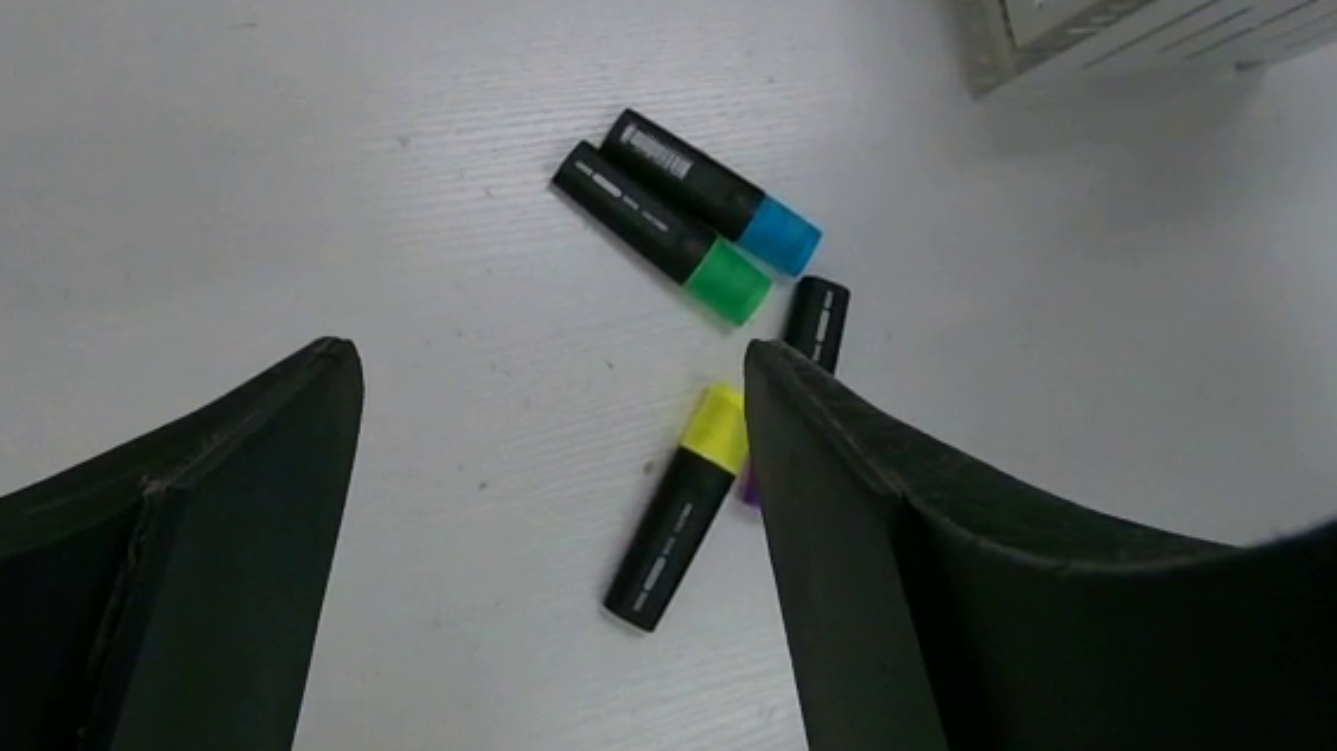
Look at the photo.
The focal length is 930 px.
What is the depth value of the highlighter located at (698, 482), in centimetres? 38.2 cm.
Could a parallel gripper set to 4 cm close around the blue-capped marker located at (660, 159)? Yes.
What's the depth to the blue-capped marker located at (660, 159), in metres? 0.403 m.
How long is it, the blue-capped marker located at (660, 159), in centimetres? 10.4 cm.
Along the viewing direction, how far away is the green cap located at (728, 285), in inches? 15.7 in.
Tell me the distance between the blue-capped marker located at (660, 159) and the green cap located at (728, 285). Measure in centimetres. 6.2 cm.
